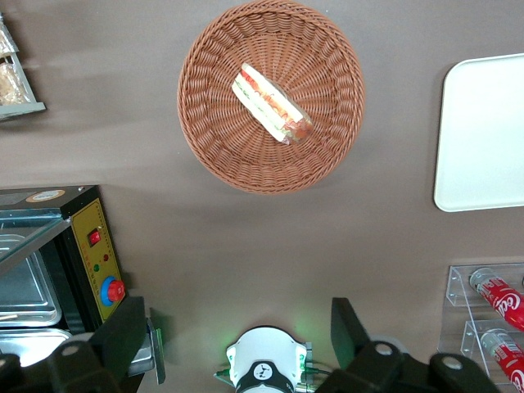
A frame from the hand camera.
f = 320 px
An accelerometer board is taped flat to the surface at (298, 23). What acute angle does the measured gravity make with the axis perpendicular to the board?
68°
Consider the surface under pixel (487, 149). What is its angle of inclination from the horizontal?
1°
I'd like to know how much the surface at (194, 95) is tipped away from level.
58°
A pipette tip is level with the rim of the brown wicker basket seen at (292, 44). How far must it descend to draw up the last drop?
4.6 cm
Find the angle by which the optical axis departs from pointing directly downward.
21°
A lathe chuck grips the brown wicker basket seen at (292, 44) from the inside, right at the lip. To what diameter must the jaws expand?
27.4 cm
